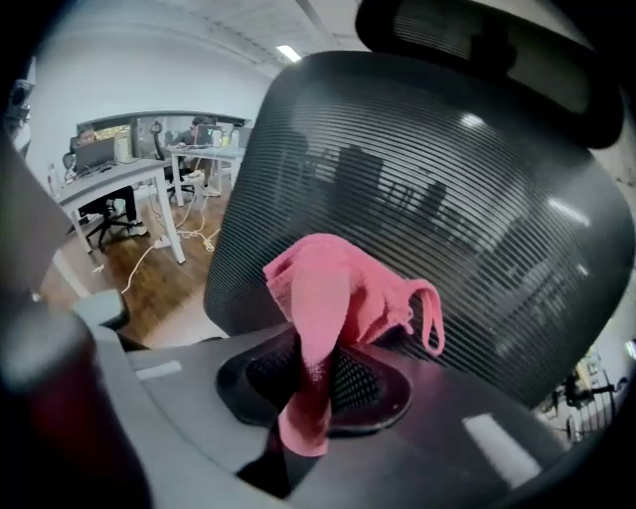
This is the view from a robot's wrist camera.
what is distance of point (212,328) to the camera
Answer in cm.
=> ~68.1 cm
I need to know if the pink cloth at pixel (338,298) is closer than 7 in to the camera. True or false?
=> true
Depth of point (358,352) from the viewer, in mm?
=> ~71 mm
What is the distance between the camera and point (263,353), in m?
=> ~0.060 m
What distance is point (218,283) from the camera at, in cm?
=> ~17.6 cm
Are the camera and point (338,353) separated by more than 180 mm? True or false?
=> false
